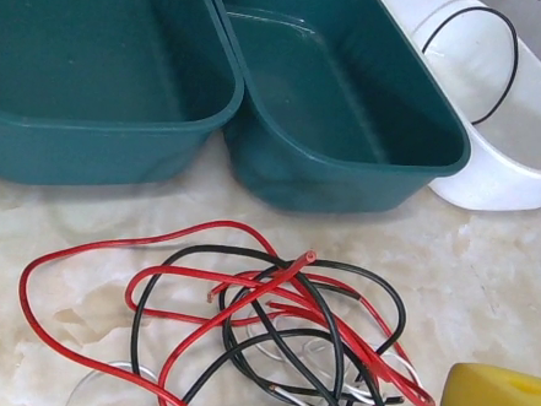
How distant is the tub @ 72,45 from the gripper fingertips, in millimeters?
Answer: 306
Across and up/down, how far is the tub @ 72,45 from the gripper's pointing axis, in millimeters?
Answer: left 93 and up 26
